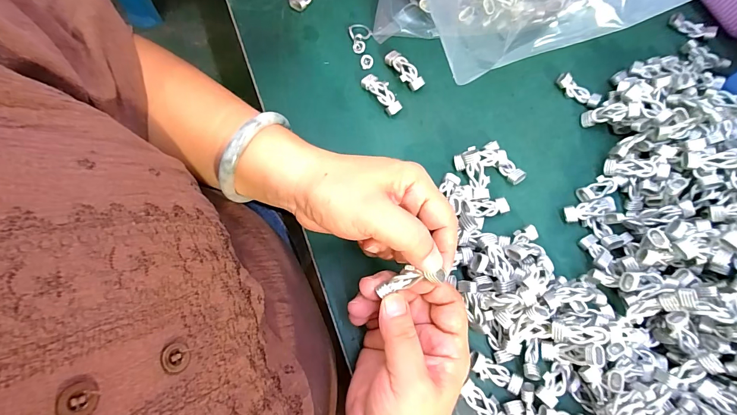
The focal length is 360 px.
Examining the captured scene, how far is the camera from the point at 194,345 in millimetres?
168

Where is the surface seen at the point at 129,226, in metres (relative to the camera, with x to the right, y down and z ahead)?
(-0.106, 0.008, 0.159)

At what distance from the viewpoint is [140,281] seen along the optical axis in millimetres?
155

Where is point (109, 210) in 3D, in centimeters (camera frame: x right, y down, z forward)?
(-11.2, 0.1, 15.5)

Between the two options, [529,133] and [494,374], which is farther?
[529,133]

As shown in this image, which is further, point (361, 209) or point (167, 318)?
point (361, 209)

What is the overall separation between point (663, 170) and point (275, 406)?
35.2 centimetres

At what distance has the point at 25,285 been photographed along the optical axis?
0.417 feet

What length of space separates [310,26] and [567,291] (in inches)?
13.28

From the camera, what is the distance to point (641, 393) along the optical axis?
25.7cm

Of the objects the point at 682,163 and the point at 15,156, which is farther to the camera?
the point at 682,163

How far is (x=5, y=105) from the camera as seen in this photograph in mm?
150

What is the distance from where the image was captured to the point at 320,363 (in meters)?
0.30

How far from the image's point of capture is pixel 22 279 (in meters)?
0.13

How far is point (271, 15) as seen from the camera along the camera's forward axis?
36.0 centimetres

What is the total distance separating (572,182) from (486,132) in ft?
0.30

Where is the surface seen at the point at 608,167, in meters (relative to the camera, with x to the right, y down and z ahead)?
(0.217, -0.036, 0.324)

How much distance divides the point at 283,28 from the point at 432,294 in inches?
11.55

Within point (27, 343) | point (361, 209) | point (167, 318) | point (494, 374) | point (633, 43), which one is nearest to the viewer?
point (27, 343)

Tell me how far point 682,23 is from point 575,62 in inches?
4.92

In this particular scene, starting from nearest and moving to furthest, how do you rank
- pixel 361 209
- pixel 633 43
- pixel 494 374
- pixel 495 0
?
pixel 361 209 → pixel 494 374 → pixel 495 0 → pixel 633 43

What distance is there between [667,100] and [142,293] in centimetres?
42.5

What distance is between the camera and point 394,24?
14.17 inches
